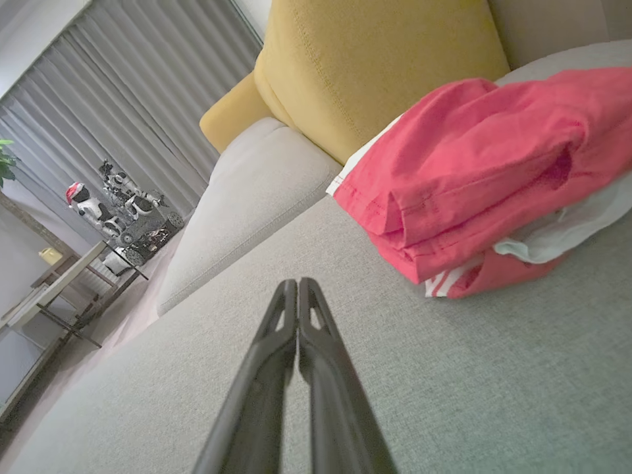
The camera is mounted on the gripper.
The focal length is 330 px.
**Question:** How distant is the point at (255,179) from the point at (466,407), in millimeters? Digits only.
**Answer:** 830

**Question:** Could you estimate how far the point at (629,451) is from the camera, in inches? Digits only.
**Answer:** 4.8

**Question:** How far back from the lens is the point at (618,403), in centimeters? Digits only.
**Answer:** 13.2

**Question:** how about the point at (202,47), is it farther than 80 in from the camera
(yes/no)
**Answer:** Yes.

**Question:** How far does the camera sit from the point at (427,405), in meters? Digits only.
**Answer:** 0.170

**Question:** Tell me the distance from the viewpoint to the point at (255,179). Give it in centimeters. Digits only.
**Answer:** 91.4

